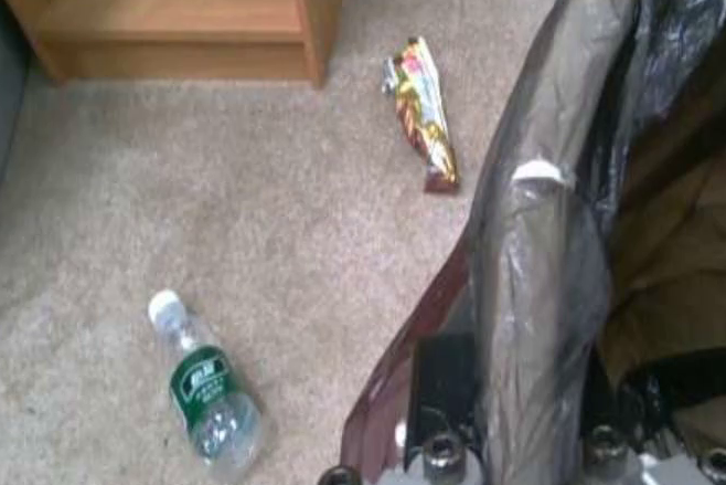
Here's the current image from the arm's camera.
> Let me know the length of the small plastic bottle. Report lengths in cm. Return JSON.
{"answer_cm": 19.5}
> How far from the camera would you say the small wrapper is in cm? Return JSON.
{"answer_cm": 74.0}
